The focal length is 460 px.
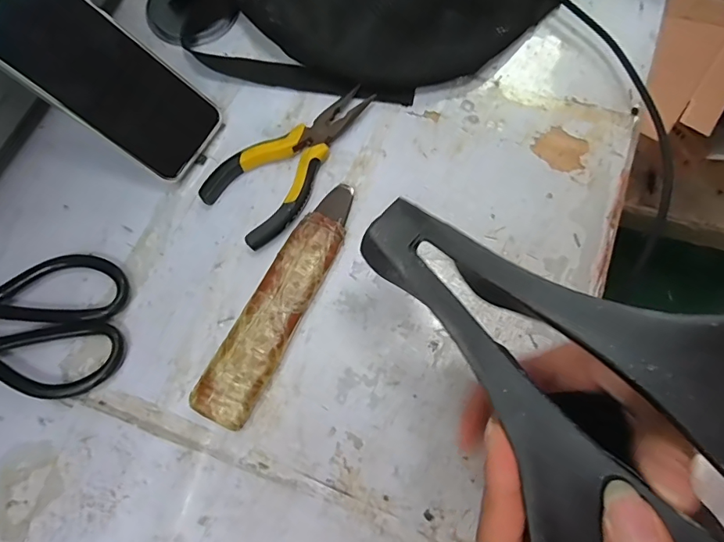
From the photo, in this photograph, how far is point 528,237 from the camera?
0.356 meters

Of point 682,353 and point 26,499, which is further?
point 26,499

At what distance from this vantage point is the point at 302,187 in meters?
0.353

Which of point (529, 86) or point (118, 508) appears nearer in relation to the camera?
point (118, 508)

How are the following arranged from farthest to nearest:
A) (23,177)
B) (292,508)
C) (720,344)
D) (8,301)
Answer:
(23,177)
(8,301)
(292,508)
(720,344)

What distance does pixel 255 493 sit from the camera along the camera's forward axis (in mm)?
303

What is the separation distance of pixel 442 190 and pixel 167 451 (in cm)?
27.6

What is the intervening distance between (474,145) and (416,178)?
0.190 feet

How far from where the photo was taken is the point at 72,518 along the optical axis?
29.9cm

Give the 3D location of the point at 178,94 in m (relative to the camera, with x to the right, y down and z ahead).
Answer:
(-0.143, -0.138, 0.362)

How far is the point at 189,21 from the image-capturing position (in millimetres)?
410

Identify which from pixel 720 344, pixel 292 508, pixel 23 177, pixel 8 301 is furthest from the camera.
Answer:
pixel 23 177

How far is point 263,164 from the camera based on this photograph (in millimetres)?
373

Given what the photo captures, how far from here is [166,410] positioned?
12.55 inches

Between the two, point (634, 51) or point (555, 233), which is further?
point (634, 51)

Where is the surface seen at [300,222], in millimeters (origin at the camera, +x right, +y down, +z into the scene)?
(-46, -36, 343)

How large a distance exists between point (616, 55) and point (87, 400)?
49.7 centimetres

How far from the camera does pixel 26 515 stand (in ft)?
0.982

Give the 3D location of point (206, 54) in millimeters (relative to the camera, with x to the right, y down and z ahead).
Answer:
(-135, -189, 403)

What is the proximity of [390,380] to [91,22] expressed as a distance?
0.333 m

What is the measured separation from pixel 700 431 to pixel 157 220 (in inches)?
14.14

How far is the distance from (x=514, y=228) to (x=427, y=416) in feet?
0.515

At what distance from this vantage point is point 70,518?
0.299 meters
